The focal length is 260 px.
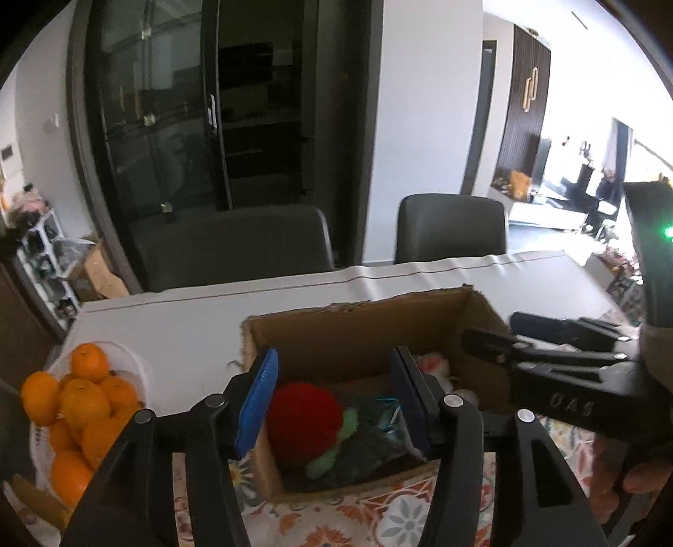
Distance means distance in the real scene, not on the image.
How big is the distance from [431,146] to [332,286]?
3.750 feet

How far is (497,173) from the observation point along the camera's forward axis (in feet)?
7.095

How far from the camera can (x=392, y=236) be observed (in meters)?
1.517

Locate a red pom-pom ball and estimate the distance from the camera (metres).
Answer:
(304,417), 0.191 metres

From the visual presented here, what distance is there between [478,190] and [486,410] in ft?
9.763

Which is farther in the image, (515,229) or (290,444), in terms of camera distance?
(515,229)

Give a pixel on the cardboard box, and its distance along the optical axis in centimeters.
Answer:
[362, 333], 25.3 centimeters

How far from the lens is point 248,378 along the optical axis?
9.1 cm

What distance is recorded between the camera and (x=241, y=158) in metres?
2.577

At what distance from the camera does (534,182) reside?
2.239 m

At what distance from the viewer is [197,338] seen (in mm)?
371

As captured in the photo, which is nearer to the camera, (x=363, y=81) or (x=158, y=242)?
(x=158, y=242)

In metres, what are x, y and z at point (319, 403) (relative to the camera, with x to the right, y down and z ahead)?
(-0.012, 0.099, 0.203)

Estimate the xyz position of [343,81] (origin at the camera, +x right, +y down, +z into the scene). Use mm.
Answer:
(49, -1069, 1043)

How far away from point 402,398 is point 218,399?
0.070 meters

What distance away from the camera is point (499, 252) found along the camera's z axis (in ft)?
2.048

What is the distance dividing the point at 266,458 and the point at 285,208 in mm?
412

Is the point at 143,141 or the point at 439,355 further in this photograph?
the point at 143,141

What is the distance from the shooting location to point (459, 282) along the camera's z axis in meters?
0.493
